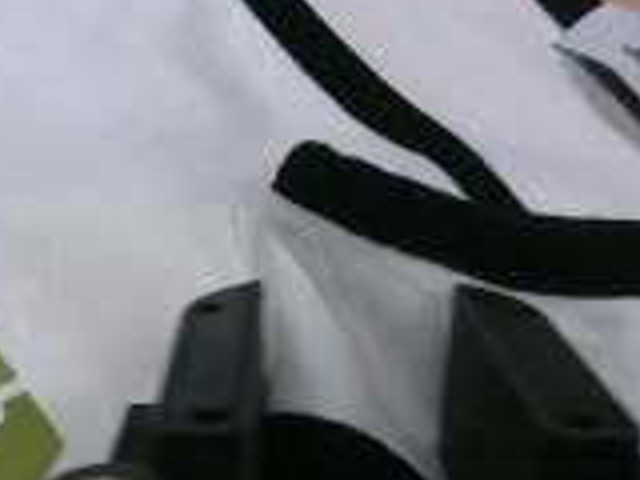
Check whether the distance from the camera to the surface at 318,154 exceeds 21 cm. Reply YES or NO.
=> NO
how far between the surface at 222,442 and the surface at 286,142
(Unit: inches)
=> 2.9 in
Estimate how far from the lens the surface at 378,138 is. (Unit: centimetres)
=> 14.0 cm
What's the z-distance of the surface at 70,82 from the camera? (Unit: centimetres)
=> 13.6 cm
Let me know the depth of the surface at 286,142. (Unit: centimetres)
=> 13.5 cm
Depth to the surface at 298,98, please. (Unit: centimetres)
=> 14.2 cm
